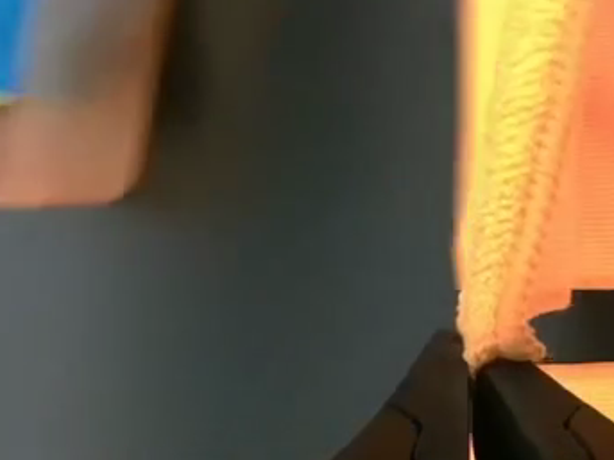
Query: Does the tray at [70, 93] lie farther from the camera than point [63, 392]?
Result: no
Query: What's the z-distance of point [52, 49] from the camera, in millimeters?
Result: about 253 mm
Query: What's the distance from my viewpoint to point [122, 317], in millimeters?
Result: about 315 mm
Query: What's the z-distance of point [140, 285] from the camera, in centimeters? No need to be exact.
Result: about 31 cm
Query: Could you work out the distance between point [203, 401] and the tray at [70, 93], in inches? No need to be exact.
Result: about 6 in
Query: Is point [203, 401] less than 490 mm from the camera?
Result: yes
